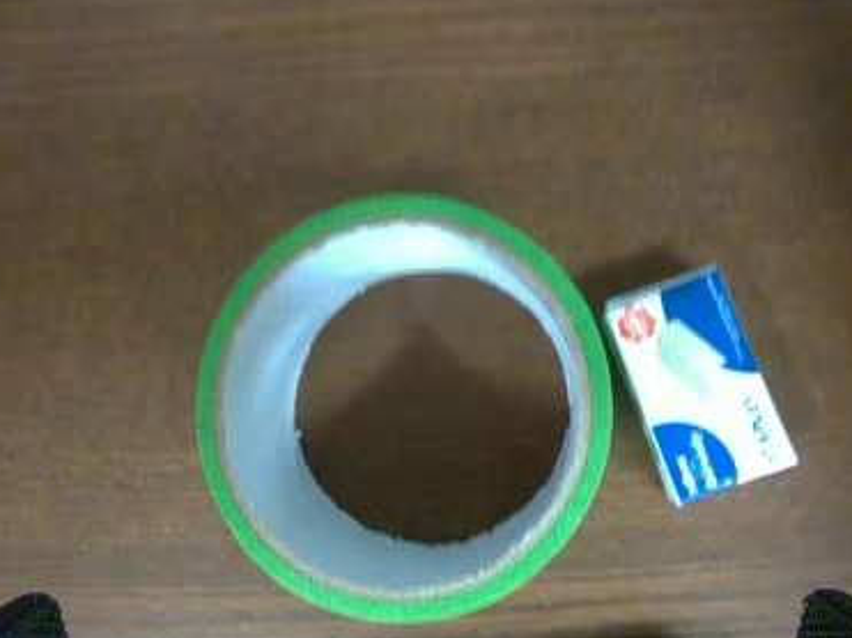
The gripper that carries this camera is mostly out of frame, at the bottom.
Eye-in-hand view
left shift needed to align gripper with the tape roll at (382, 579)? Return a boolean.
True
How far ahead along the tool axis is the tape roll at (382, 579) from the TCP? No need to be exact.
0.06 metres
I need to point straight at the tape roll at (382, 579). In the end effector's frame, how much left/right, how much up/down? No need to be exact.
Left: 0.01 metres; down: 0.04 metres
